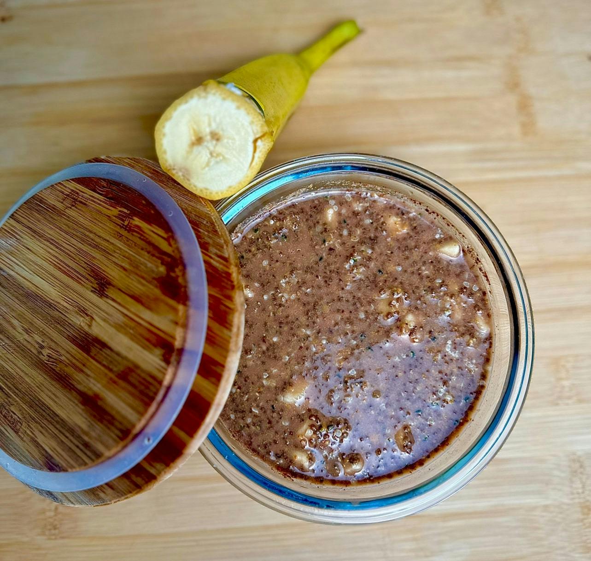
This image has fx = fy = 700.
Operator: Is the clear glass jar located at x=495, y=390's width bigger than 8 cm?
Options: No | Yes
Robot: Yes
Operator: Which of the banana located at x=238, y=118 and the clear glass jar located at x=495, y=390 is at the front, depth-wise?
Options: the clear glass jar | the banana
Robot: the banana
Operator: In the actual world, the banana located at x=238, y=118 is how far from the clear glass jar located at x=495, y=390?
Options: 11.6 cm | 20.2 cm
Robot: 11.6 cm
